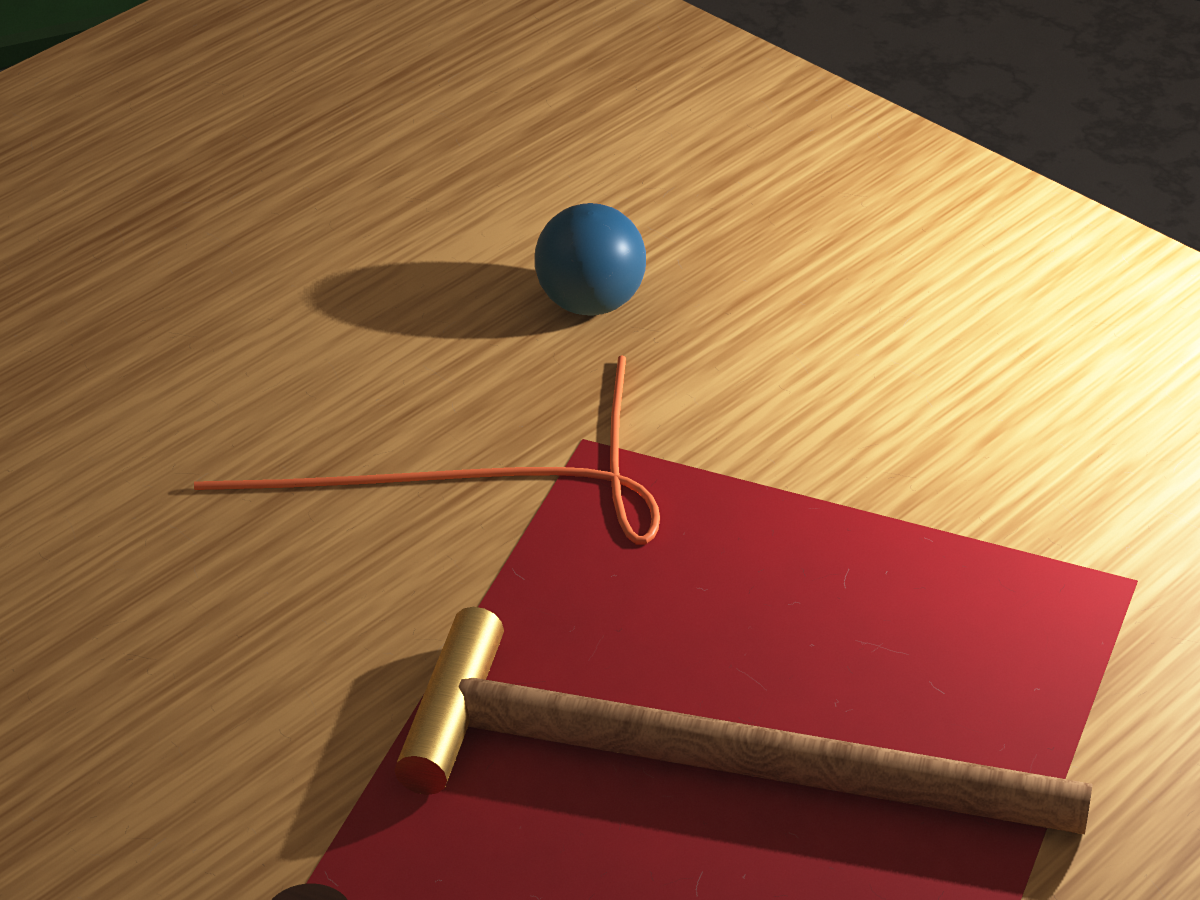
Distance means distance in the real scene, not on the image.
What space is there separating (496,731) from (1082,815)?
0.29m

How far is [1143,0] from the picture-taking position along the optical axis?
3.21 meters

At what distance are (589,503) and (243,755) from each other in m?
0.26

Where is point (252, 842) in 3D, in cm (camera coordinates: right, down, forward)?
(-16.9, 19.1, 140.4)

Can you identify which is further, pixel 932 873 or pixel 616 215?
pixel 616 215

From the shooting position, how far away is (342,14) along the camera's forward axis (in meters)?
1.99

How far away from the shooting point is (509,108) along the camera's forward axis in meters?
1.90

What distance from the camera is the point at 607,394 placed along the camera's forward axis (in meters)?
1.67

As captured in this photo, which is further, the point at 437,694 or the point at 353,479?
the point at 353,479

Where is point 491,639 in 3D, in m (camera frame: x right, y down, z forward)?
(-0.056, 0.097, 1.484)

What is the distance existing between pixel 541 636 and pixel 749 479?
0.565 feet

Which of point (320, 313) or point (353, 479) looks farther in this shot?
point (320, 313)

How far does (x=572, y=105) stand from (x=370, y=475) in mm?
400

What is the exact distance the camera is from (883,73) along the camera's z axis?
3.09 m

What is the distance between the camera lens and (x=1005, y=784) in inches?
55.20

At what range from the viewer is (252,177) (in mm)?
1840

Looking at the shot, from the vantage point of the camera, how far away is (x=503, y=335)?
1715mm

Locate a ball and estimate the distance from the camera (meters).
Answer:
(590, 259), 1.685 meters
